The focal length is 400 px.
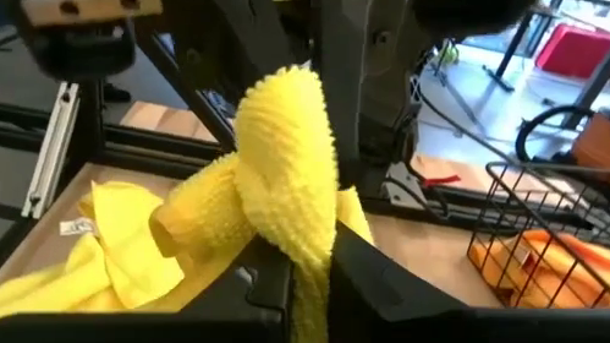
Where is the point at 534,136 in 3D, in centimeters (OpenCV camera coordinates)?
(169.6, -26.1, 309.7)

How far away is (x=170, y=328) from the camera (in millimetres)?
34

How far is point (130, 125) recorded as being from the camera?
0.54 m

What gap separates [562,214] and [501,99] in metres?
3.48

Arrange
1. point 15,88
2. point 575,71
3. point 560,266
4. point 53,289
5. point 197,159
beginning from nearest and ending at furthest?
point 53,289
point 560,266
point 197,159
point 15,88
point 575,71

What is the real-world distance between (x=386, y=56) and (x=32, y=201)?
412 mm

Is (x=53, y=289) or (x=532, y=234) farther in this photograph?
(x=532, y=234)

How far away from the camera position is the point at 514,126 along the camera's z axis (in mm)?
3234

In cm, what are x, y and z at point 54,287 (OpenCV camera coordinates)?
(-20.1, 9.3, 30.3)

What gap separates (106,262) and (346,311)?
32.0 centimetres

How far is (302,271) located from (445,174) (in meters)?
0.60

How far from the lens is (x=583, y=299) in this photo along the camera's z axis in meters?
0.38

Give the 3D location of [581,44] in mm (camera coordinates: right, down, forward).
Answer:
(2665, -1228, 4059)

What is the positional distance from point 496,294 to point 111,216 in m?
0.42

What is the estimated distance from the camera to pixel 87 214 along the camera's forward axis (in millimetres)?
369

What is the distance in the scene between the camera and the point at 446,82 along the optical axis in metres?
3.82

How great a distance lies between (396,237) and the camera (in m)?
0.51

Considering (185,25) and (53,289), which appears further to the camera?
(53,289)

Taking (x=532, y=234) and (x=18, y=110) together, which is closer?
(x=532, y=234)

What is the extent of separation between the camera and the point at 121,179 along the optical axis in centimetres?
46.9

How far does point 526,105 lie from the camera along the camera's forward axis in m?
3.68

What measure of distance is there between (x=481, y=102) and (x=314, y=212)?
3.83 m

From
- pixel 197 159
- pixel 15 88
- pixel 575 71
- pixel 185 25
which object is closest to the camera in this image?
pixel 185 25
